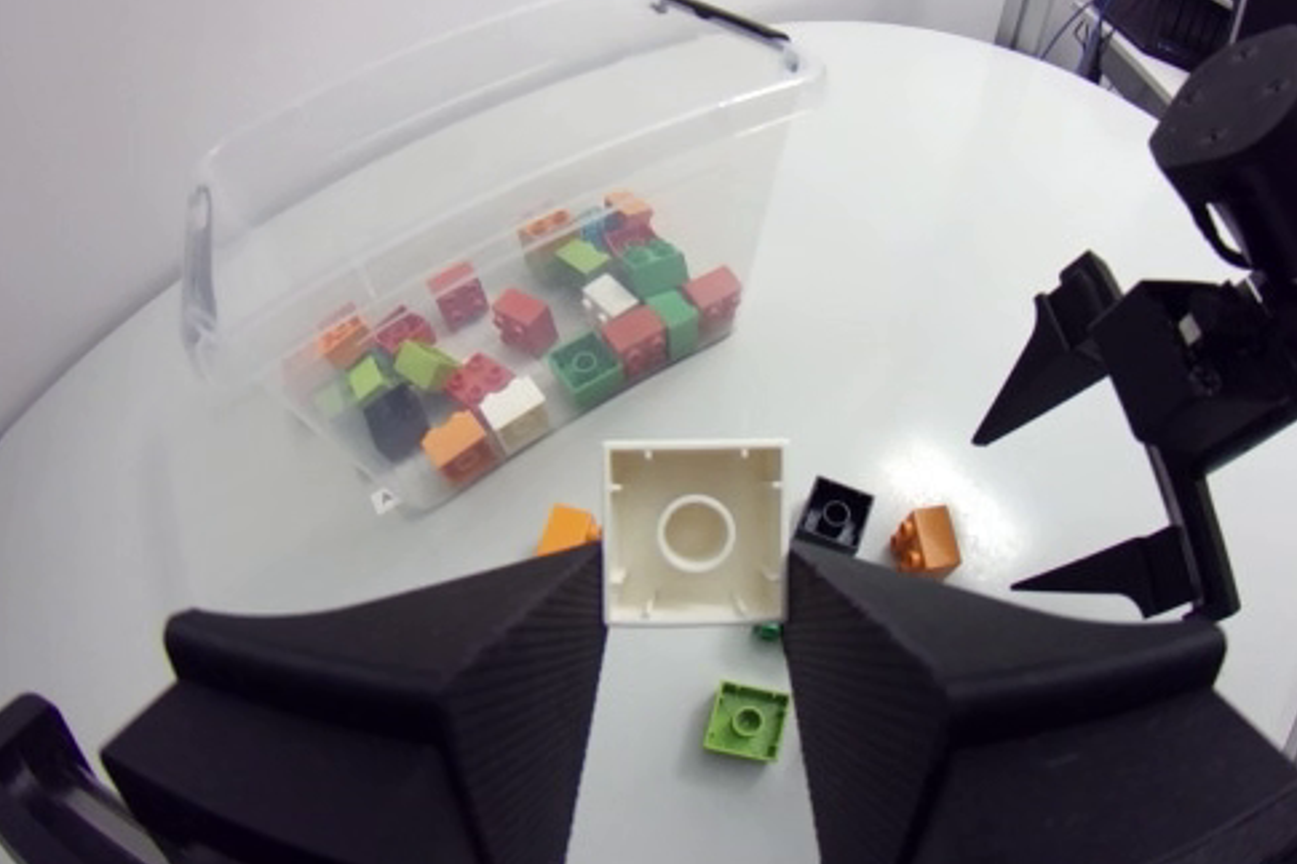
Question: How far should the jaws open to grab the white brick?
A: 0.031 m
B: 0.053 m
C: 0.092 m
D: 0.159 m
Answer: A

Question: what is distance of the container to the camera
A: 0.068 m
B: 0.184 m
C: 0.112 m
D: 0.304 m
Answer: D

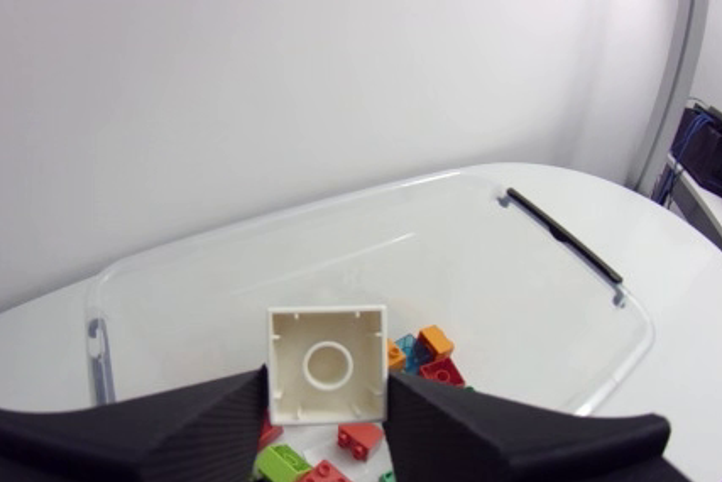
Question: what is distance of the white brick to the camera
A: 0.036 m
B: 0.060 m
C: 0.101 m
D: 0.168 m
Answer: C

